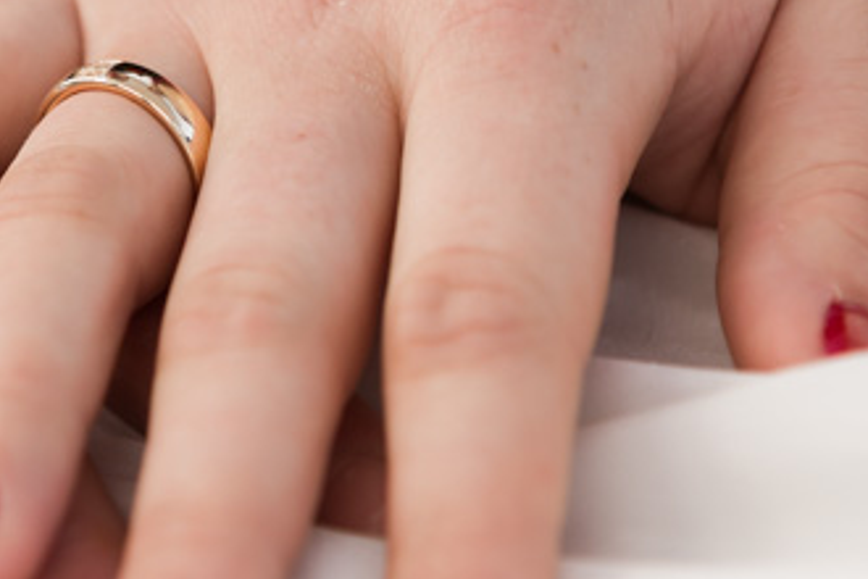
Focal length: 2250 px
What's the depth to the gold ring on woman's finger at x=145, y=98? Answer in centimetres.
24.4 centimetres
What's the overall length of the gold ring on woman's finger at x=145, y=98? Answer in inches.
0.6 inches
